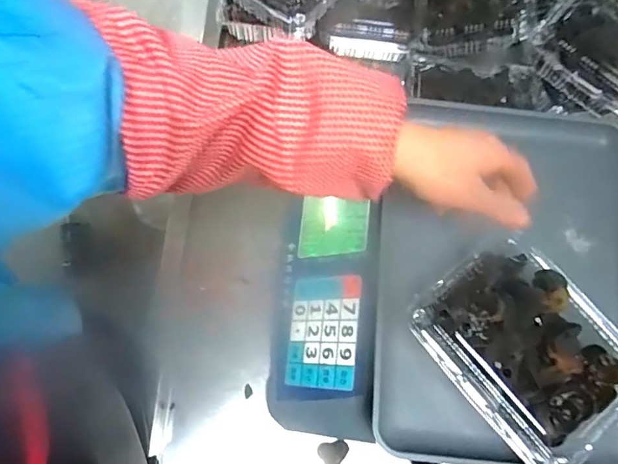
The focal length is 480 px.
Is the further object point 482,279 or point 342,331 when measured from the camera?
point 342,331

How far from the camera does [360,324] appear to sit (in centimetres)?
45.9

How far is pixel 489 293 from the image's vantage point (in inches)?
15.70

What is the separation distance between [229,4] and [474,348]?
0.497 m

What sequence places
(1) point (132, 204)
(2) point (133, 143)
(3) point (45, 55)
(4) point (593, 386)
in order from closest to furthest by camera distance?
(3) point (45, 55), (2) point (133, 143), (4) point (593, 386), (1) point (132, 204)

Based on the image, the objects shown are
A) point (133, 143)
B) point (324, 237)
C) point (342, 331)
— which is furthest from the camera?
point (324, 237)

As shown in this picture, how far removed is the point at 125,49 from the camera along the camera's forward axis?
0.953 feet

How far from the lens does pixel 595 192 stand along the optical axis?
480 millimetres

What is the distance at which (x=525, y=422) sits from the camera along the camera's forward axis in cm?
35.9

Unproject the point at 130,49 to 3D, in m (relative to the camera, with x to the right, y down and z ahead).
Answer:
(-0.105, -0.106, 0.292)

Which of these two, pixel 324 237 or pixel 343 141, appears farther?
pixel 324 237

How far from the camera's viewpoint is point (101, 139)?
0.260 m

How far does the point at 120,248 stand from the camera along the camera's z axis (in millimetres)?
1338

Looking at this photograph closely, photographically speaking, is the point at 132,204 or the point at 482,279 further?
the point at 132,204

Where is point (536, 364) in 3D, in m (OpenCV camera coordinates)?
(0.181, 0.106, 0.381)

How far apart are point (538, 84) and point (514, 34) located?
0.074 metres

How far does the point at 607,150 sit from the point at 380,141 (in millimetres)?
303

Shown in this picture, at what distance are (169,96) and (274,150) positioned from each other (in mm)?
72

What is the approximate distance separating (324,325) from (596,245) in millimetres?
270

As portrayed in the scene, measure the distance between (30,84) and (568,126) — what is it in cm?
46.4

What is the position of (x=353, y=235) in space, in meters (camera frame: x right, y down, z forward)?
(0.046, 0.005, 0.502)

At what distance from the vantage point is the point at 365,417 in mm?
421

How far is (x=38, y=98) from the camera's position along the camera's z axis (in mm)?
234
